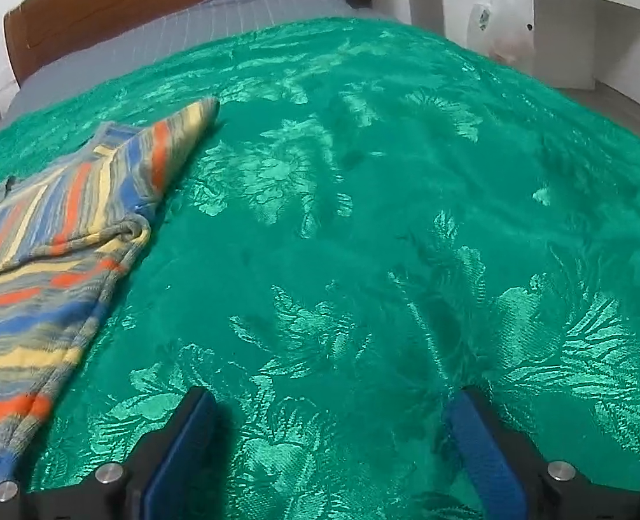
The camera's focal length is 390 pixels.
**Estimate how far from the lens the spot at x=465, y=27 is. No need to be exact.**
about 123cm

**How far from the camera would you say the spot at x=259, y=429 is? No need to be exact.**
about 11cm

**Depth to the spot at x=214, y=272, please. No need to be exact.**
about 16cm

